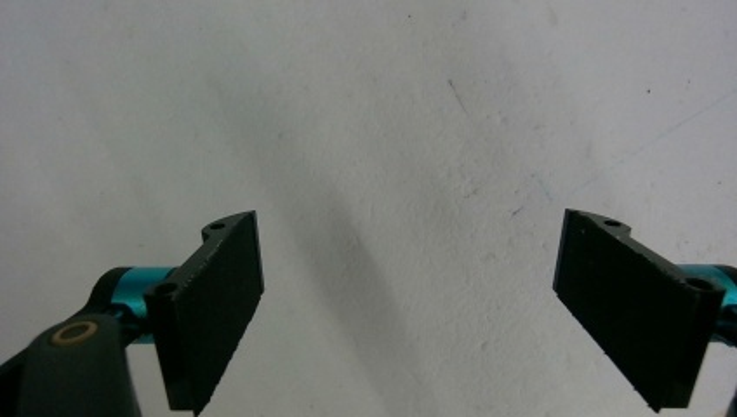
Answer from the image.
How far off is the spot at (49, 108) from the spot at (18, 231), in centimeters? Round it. roughly 5 cm
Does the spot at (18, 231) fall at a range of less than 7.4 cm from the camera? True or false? False
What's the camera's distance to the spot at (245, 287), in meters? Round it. Roughly 0.09 m.
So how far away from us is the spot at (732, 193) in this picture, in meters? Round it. 0.16 m.
